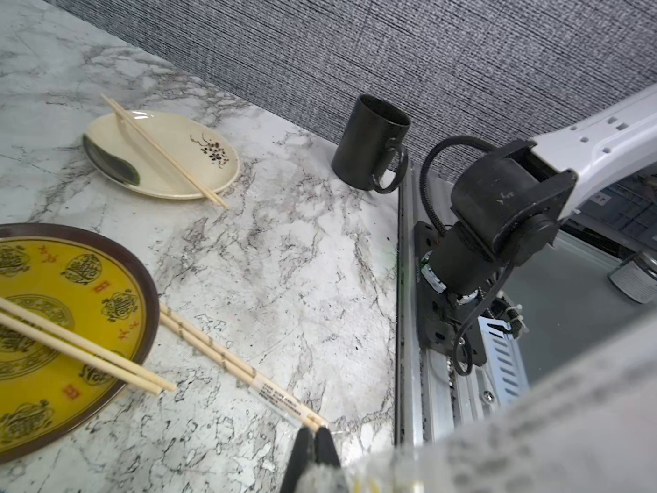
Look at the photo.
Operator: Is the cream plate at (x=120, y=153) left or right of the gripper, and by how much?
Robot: left: 189 mm
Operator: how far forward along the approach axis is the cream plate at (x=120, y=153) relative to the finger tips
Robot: 269 mm
